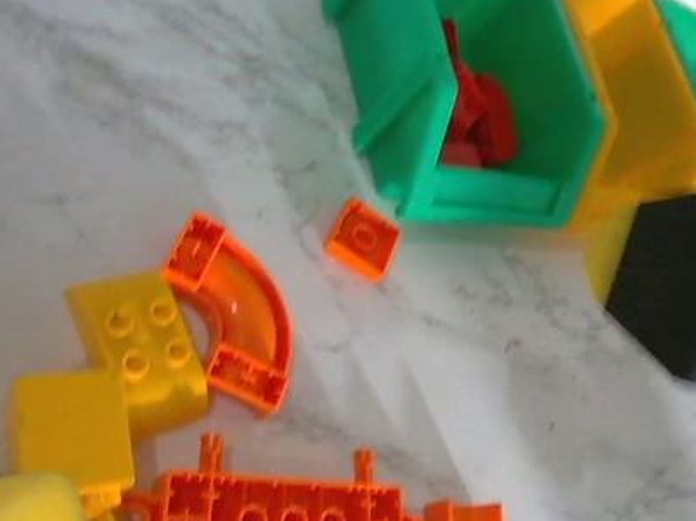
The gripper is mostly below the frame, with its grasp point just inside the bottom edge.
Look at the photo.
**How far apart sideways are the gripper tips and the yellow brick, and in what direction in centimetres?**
Left by 10 centimeters

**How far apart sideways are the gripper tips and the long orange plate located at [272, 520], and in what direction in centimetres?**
Left by 6 centimeters

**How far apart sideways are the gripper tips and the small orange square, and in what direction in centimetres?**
Left by 3 centimeters

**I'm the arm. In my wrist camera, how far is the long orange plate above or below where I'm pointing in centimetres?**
Down by 12 centimeters

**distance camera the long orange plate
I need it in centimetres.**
25 centimeters

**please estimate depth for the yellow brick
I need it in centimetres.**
24 centimeters

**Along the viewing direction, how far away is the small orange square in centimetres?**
34 centimeters

